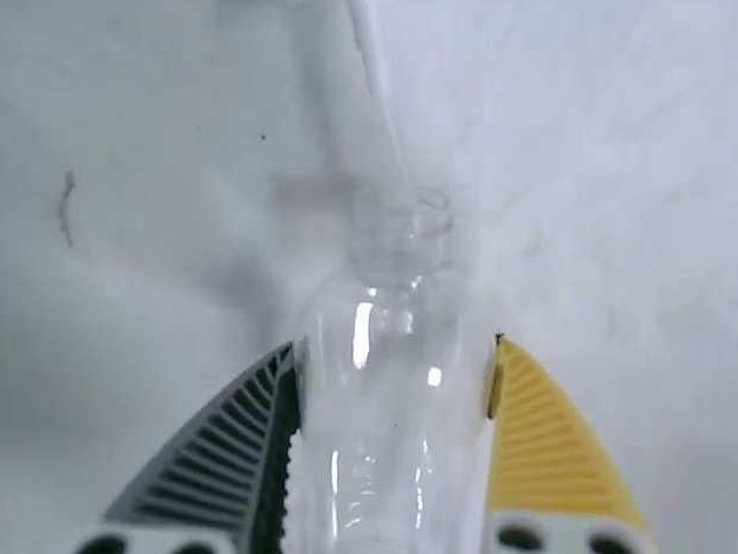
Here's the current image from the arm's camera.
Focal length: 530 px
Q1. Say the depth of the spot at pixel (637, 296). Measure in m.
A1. 0.133 m, roughly.

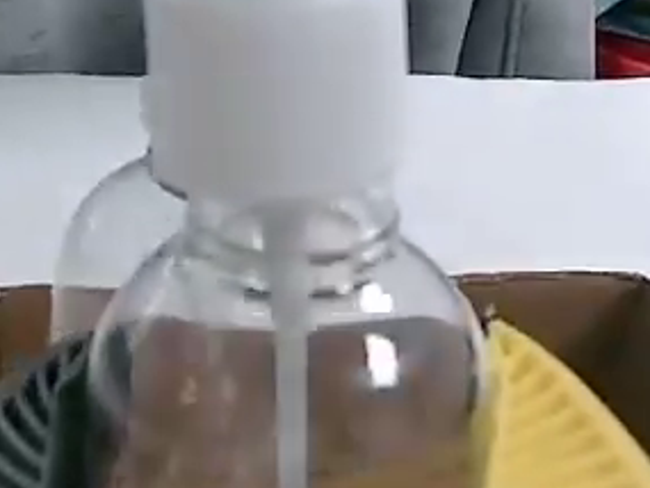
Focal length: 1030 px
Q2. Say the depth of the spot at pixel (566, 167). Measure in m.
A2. 0.421 m, roughly.

